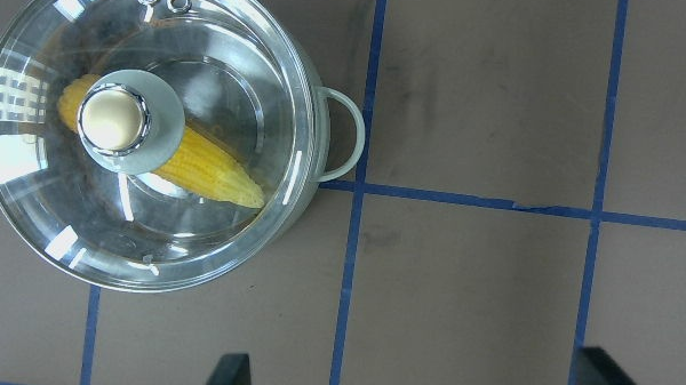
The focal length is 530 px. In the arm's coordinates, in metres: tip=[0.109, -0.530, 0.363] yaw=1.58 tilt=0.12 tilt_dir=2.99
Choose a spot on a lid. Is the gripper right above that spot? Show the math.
Lid: at (151, 80)
Spot straight below the gripper: (376, 232)
Gap right in the picture ≈ -0.149 m
Gap up in the picture ≈ 0.121 m
Picture right, in the arm's axes = (cos(yaw), sin(yaw)) = (cos(1.58), sin(1.58)) = (-0.009, 1.000)
Picture up, in the arm's axes = (-sin(yaw), cos(yaw)) = (-1.000, -0.009)
Move = gap right × picture right + gap up × picture up = -0.149 × (-0.009, 1.000) + 0.121 × (-1.000, -0.009) = (-0.120, -0.150) m
Goal = tip + move = (0.109, -0.530) + (-0.120, -0.150) = (-0.011, -0.680) m
Distance to move = √((-0.120)² + (-0.150)²) = 0.192 m
Lined up (within 0.02 m)? 0.192 ≥ 0.02, so no
